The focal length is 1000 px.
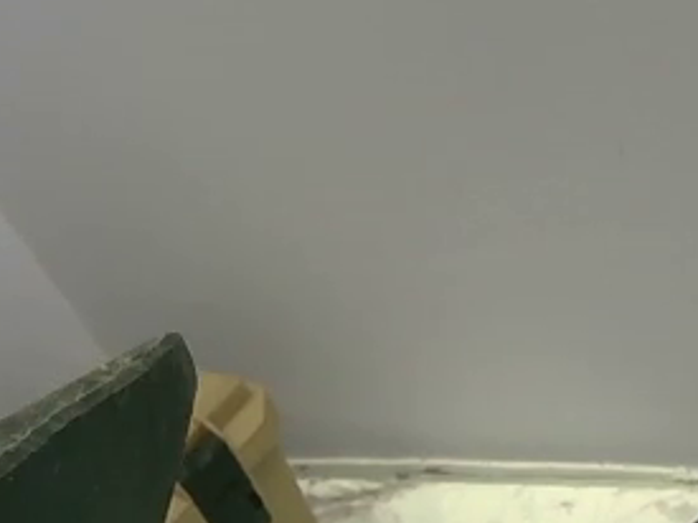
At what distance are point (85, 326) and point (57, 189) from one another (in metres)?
0.192

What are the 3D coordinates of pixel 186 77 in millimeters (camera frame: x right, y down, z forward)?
(-134, -156, 872)

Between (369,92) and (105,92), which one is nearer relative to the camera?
(369,92)

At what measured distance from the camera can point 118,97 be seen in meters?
0.923

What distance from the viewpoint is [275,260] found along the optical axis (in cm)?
96.1

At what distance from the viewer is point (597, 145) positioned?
2.385 ft

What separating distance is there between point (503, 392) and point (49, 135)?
0.494 metres

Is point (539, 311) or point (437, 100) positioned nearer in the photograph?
point (437, 100)

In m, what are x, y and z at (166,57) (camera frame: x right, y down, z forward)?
(-0.151, -0.173, 0.870)

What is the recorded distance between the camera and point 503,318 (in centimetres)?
87.6

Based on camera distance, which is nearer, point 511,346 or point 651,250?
point 651,250

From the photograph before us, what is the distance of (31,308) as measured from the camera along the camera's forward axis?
111.7 centimetres

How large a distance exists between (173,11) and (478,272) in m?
0.331

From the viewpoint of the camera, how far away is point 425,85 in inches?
30.10

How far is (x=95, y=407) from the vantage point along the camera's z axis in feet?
0.404

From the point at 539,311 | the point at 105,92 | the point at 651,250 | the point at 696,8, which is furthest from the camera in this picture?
the point at 105,92

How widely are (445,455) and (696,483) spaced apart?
26.9 centimetres

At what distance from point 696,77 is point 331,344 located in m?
0.474

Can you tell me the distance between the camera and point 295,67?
2.664 ft

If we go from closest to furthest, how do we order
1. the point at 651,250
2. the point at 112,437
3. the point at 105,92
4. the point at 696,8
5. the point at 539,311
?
the point at 112,437 < the point at 696,8 < the point at 651,250 < the point at 539,311 < the point at 105,92

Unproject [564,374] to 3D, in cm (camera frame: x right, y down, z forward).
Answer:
(19.5, 10.2, 88.4)

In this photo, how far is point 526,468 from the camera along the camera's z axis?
0.964m

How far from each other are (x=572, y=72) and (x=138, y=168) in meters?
0.446
